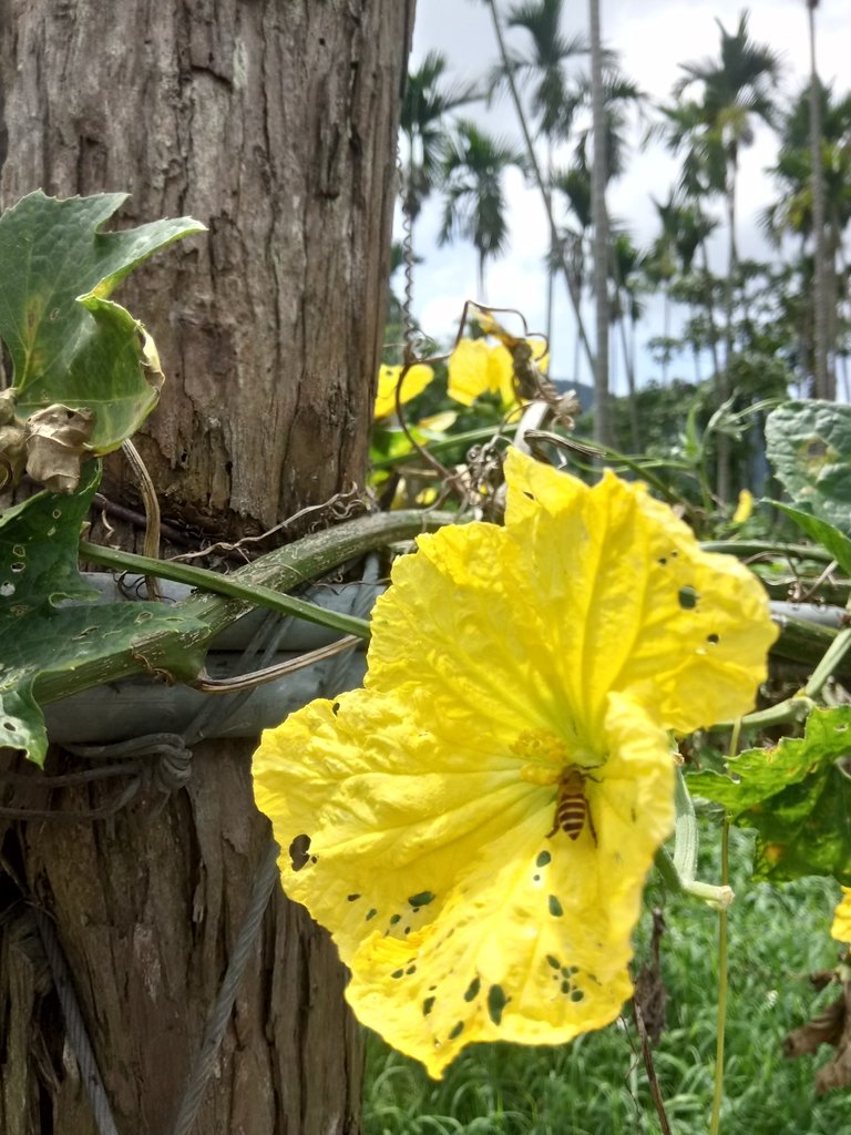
Wider than 3cm? I mean the dried brown leaf at (x=58, y=445).
=> No
Let me know the depth of the flower stem at (x=688, y=855). Answer in cm. Just the number.
=> 22.3
